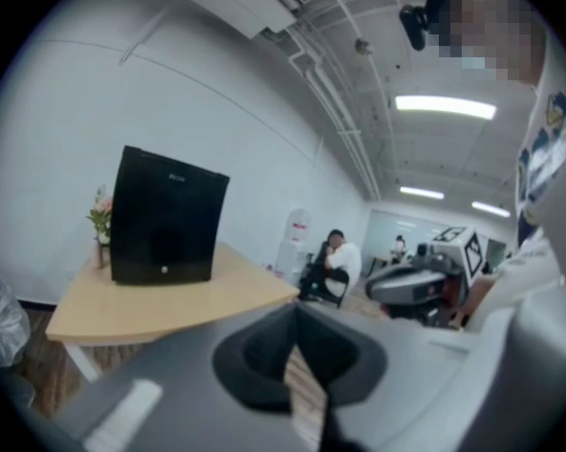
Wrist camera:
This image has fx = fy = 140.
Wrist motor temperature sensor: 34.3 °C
Q1. How distant is the fridge near (167, 218) from pixel (374, 224) in m?
A1. 5.74 metres

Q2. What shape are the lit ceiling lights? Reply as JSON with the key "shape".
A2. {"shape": "rectangular"}

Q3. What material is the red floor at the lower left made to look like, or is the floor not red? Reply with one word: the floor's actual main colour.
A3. Brown

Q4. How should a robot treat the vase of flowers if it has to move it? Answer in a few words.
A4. Grip gently and keep upright

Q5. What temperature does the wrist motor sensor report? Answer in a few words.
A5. 34.3 °C

